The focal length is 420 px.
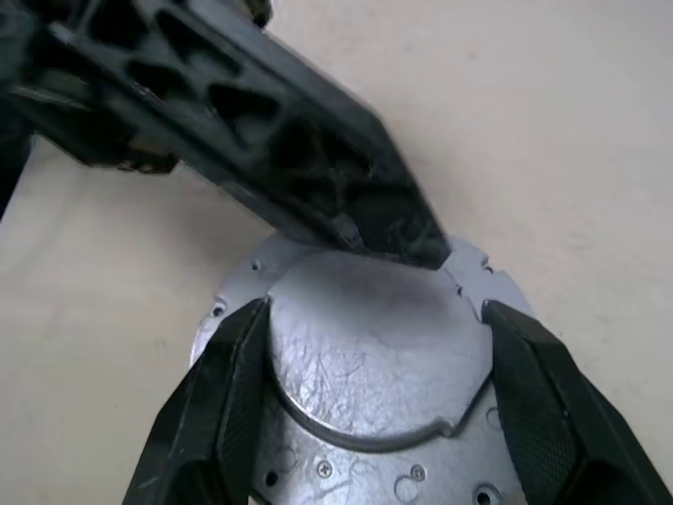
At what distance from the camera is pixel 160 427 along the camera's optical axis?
6.5 centimetres

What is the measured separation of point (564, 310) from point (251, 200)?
123 mm

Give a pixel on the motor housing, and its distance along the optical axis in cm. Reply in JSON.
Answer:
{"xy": [305, 464], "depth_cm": 8.2}

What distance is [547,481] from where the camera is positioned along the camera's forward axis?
0.068 metres

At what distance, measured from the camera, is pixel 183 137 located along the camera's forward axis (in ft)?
0.239

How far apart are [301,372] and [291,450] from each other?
16 millimetres

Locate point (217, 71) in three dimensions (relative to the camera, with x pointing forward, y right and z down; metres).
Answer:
(0.068, -0.019, -0.030)

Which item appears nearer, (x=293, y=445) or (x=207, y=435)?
(x=207, y=435)

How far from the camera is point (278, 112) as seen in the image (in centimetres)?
6.9

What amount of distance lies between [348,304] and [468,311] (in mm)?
29

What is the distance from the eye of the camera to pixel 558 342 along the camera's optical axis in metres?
0.081

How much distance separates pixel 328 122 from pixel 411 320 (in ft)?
0.169

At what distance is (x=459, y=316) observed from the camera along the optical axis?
0.099 meters

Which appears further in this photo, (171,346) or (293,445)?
(171,346)

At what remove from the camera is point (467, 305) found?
0.101 meters

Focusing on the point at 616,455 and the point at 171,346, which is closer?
the point at 616,455

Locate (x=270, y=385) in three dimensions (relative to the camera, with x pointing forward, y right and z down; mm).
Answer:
(93, -14, 30)

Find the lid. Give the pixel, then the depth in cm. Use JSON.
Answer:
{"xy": [373, 354], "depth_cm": 9.3}

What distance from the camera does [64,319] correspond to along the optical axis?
0.137 meters
